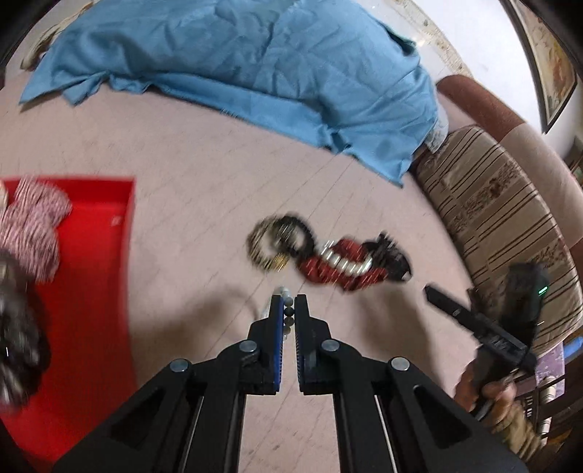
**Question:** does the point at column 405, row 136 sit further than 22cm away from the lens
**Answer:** yes

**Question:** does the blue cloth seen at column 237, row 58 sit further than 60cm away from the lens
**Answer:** no

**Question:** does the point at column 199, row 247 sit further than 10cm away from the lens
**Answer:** yes

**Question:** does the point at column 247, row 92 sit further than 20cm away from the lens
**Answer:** yes

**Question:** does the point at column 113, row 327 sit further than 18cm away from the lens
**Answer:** no

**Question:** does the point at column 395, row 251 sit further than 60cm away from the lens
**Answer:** no

